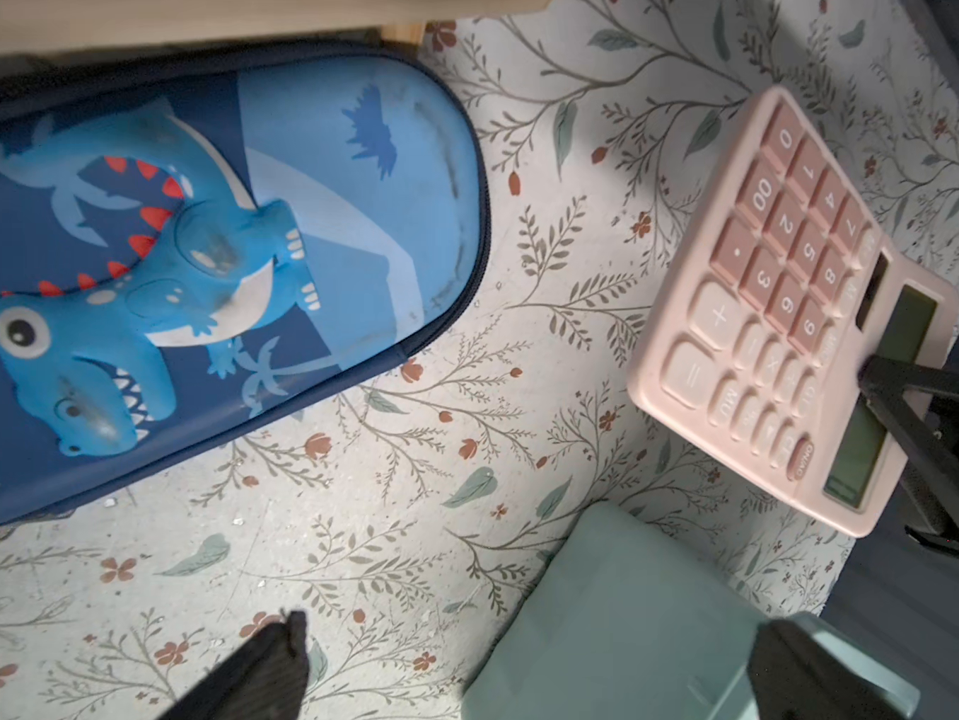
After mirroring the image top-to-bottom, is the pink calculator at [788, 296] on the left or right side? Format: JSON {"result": "right"}
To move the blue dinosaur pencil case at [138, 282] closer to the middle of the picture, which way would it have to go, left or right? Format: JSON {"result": "right"}
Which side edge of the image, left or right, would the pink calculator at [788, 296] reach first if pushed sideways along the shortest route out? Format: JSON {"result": "right"}
